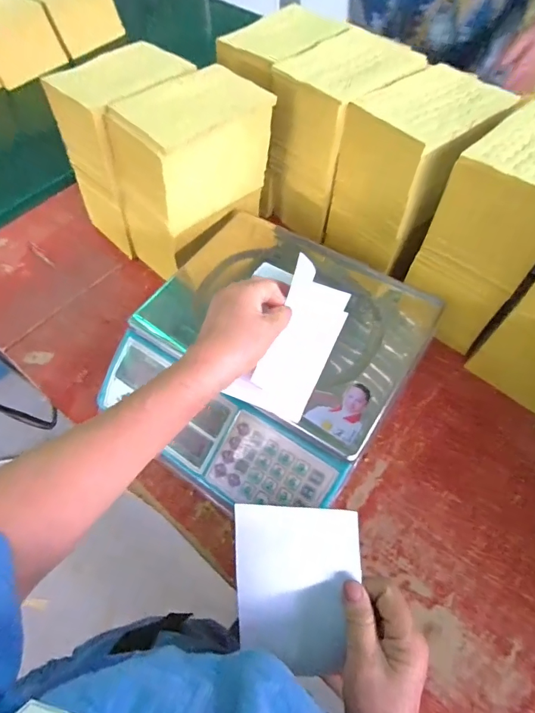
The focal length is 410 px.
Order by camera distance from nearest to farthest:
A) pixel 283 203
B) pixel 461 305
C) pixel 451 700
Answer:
pixel 451 700
pixel 461 305
pixel 283 203

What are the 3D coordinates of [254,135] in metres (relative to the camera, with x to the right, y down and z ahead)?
(-0.016, -0.273, 0.502)

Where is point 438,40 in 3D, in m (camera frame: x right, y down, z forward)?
(0.357, -0.663, 0.851)

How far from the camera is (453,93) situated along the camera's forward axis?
1.568ft

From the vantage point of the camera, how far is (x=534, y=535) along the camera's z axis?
1.422 ft

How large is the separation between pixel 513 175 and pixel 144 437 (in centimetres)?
41.4

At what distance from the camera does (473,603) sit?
0.40 meters

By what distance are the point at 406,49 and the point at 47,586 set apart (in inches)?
64.66

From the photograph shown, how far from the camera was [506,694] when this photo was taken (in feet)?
1.21

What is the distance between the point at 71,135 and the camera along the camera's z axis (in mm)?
555

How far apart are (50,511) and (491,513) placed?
0.43 meters

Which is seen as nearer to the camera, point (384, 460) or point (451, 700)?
point (451, 700)

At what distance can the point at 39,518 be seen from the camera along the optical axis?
288mm

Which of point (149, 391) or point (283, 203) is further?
point (283, 203)

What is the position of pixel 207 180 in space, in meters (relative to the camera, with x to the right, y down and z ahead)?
(-0.074, -0.217, 0.500)

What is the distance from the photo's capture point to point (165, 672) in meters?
0.22

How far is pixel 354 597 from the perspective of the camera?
33.6 centimetres

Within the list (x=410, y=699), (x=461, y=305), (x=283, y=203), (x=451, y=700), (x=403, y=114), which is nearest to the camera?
(x=410, y=699)

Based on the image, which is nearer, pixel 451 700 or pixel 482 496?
pixel 451 700

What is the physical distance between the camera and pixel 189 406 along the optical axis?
330mm

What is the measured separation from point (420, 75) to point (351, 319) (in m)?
0.33

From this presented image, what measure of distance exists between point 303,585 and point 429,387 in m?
0.30

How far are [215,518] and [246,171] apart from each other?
1.418ft
